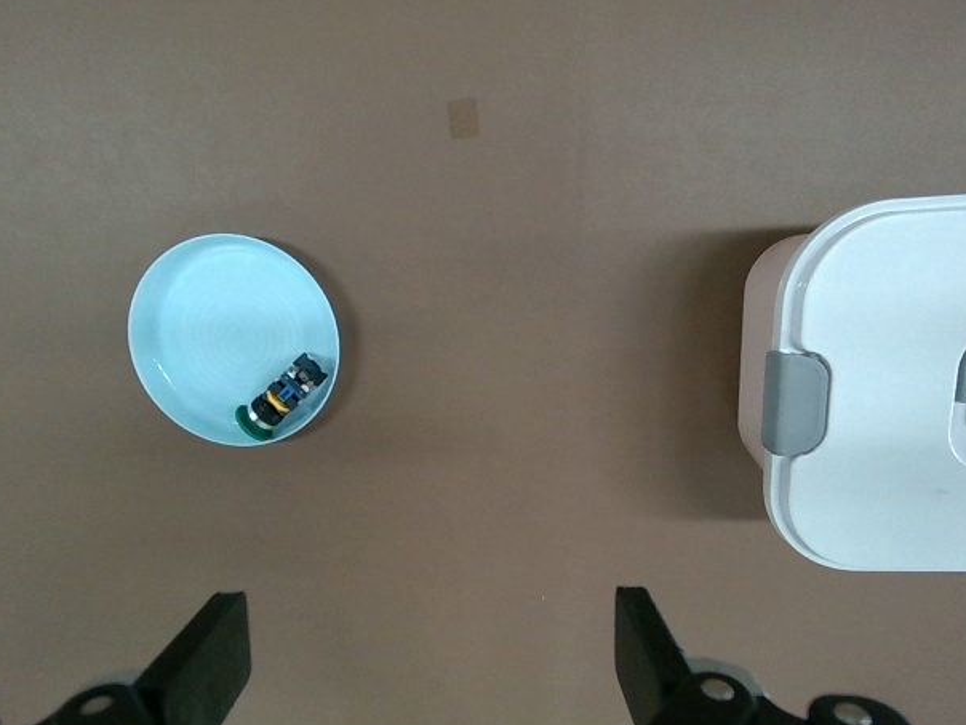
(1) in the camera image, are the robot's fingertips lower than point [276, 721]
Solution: No.
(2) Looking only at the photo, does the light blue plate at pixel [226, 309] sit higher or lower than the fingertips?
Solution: The light blue plate at pixel [226, 309] is higher in the photo.
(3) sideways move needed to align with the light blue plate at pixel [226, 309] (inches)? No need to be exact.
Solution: Around 8 inches left.
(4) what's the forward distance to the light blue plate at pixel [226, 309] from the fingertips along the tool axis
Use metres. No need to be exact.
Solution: About 0.38 metres along the axis.
